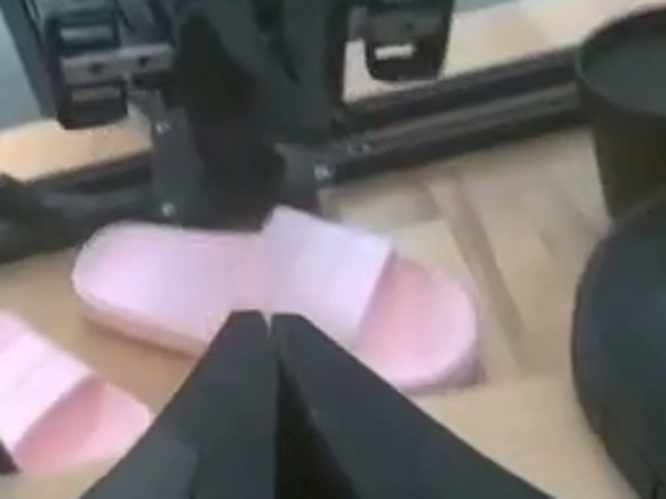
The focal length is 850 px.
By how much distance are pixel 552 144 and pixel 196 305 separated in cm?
28.1

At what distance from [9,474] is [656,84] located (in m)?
0.390

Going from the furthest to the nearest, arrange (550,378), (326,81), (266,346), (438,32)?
(438,32), (326,81), (550,378), (266,346)

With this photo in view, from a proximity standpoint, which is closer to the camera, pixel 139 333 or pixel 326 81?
pixel 326 81

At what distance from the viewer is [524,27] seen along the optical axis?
70.5cm

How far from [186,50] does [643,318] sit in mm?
207

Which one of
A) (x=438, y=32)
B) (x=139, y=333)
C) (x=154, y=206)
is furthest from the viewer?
(x=154, y=206)

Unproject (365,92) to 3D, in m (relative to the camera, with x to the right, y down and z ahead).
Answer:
(0.022, -0.120, 0.657)

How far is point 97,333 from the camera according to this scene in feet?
1.715

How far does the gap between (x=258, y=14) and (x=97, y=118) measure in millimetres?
85

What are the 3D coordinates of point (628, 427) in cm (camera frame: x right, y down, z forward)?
(7.6, 4.7, 23.8)

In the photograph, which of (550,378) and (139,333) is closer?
(550,378)

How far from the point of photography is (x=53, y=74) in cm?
34.4

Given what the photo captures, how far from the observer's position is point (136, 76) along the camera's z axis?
0.361 m

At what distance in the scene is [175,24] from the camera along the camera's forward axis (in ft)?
1.145

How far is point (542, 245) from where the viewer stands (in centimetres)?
54.0

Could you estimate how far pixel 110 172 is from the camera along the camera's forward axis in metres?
0.611

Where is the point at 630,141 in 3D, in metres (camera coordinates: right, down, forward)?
(0.154, -0.058, 0.479)

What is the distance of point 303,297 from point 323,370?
1.169 feet

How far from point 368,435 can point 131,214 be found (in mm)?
523

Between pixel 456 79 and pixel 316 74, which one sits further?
pixel 456 79

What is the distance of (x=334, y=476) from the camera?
7.6cm

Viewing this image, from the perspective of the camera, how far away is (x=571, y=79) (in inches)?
24.78
